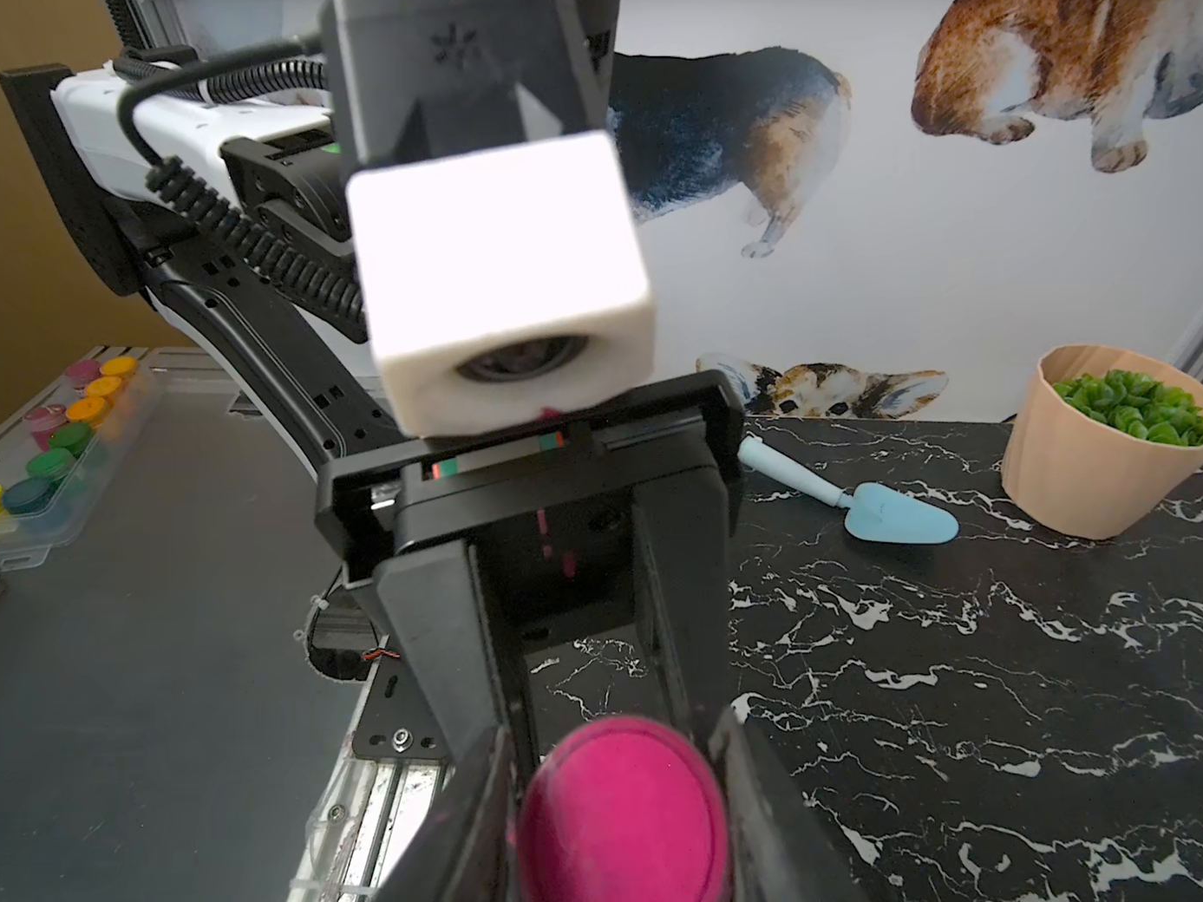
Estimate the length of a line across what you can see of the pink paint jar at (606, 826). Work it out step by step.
True size ≈ 2.6 cm
Opposite edges: (516, 826), (727, 826)
Size in pixels = 727 − 516 = 211 px
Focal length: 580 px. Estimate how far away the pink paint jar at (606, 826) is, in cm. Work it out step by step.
Depth = focal length × true size / size in pixels = 580 × 2.6 / 211 = 7.1 cm
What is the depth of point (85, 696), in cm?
41.8
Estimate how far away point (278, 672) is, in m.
0.431
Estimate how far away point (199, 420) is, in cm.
63.8
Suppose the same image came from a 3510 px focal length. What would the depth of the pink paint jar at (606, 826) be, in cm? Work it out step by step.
Depth = focal length × true size / size in pixels = 3510 × 2.6 / 211 = 43.3 cm
